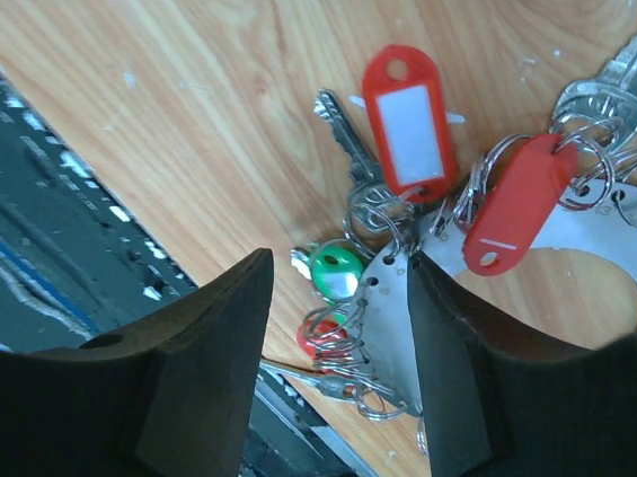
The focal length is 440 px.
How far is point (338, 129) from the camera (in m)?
0.136
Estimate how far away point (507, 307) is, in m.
0.173
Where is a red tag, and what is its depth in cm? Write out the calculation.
Location: (532, 184)
Endpoints: (477, 273), (562, 136)
Apparent span = sqrt((562 - 477)^2 + (273 - 136)^2) = 161 px
Real span ≈ 4.8 cm
Depth = focal length * real span / apparent span = 440 * 4.8 / 161 = 13.1 cm
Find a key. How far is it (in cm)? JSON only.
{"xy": [610, 94], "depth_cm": 12.0}
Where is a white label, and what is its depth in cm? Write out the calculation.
Location: (407, 115)
Endpoints: (400, 90), (423, 181)
Apparent span = sqrt((423 - 400)^2 + (181 - 90)^2) = 94 px
Real span ≈ 3.0 cm
Depth = focal length * real span / apparent span = 440 * 3.0 / 94 = 14.0 cm
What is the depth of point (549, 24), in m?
0.114
